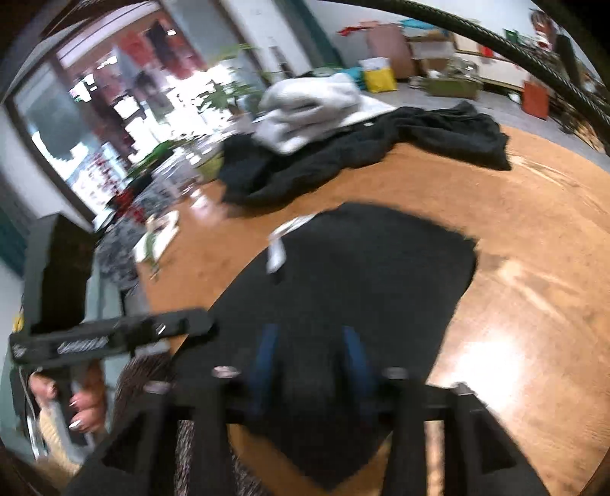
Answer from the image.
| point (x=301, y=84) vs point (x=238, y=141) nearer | point (x=301, y=84) |
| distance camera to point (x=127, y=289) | 120.5 cm |
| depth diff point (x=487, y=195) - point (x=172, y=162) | -32.1 cm |
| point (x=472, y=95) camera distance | 114.9 cm |
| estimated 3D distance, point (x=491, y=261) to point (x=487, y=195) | 10.5 cm |
